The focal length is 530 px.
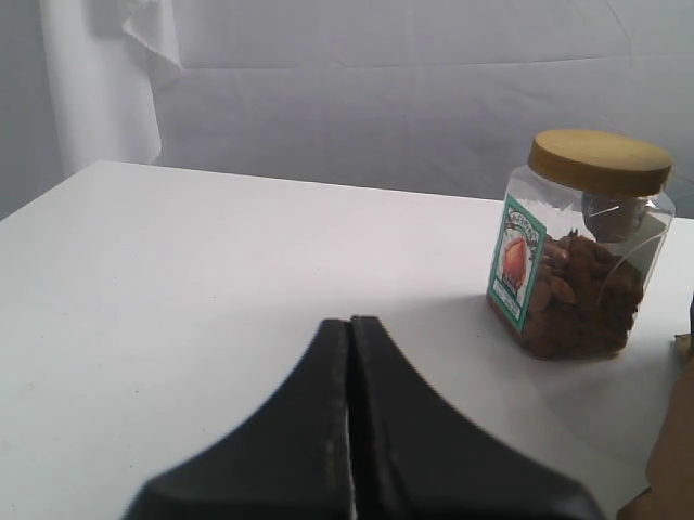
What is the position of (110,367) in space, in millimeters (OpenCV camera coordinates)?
(-166, 93, 381)

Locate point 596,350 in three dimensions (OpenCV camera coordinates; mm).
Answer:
(188, 85, 401)

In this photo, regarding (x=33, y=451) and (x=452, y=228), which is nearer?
(x=33, y=451)

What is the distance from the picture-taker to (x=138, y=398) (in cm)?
35.8

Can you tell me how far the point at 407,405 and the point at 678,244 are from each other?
59.5 cm

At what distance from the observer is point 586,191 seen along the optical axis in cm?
33.1

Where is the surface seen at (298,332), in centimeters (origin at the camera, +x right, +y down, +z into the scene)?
(-3.7, 7.6, 42.2)

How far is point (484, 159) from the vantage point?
0.848m

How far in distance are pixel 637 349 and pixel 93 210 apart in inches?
21.29

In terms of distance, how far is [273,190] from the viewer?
655 mm

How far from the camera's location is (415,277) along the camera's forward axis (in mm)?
498

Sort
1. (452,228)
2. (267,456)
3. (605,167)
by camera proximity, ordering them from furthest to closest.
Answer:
(452,228) > (605,167) > (267,456)

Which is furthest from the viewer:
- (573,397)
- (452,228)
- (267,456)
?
(452,228)

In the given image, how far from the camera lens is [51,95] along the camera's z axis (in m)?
0.773

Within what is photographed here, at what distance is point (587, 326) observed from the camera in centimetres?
38.4

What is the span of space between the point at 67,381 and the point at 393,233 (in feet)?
1.089

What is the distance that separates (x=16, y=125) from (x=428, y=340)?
75.4 cm

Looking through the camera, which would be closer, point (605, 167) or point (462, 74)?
point (605, 167)

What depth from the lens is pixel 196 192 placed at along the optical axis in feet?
2.095

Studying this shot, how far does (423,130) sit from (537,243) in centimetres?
50.3

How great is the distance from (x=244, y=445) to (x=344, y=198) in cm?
57.8

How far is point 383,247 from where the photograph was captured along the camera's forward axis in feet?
1.788
